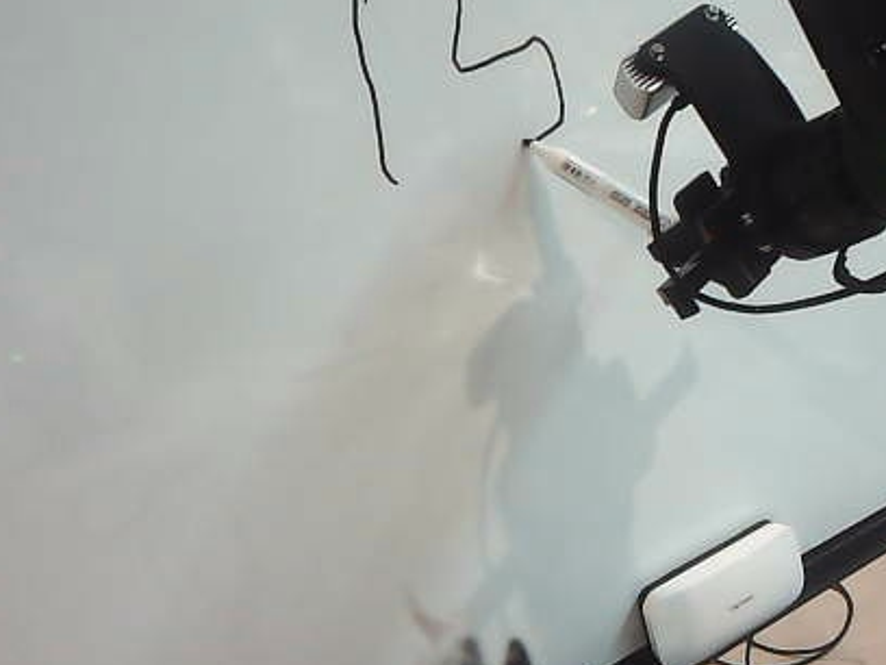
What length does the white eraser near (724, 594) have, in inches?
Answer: 5.1 in.
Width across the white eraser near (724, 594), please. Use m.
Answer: 0.065 m.
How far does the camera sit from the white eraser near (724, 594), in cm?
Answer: 68.7 cm.
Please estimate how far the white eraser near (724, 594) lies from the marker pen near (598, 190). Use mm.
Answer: 300 mm.
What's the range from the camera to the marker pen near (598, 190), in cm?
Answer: 60.1 cm.
